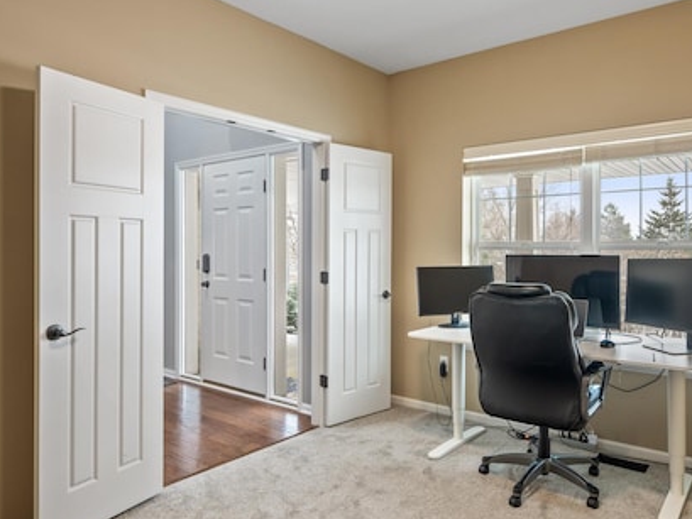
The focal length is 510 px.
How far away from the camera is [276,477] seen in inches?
117

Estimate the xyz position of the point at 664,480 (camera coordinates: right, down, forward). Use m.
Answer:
(1.75, 1.22, 2.64)

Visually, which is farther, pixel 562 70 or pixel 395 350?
pixel 395 350

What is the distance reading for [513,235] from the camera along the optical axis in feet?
11.9

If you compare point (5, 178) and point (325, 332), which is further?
point (325, 332)

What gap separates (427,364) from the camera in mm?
4036

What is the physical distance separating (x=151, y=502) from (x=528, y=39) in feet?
11.8

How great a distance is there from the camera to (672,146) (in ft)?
9.14

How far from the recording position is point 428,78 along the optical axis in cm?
400

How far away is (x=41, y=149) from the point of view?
2.30m

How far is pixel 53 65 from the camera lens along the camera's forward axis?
2513 mm

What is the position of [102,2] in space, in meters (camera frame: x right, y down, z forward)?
(-1.18, -1.27, 2.66)

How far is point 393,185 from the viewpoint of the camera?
421 cm

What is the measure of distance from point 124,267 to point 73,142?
609 millimetres

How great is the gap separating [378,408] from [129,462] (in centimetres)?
190

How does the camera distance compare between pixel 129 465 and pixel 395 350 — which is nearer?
pixel 129 465

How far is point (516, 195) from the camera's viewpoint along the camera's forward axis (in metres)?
3.58

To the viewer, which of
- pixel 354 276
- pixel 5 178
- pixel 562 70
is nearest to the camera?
pixel 5 178

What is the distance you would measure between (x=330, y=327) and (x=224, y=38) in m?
2.00

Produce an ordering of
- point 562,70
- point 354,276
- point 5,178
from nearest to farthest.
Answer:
point 5,178, point 562,70, point 354,276

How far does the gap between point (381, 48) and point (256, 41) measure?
925mm

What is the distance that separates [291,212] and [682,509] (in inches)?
154

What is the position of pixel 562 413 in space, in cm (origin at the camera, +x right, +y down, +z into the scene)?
(105, 75, 238)
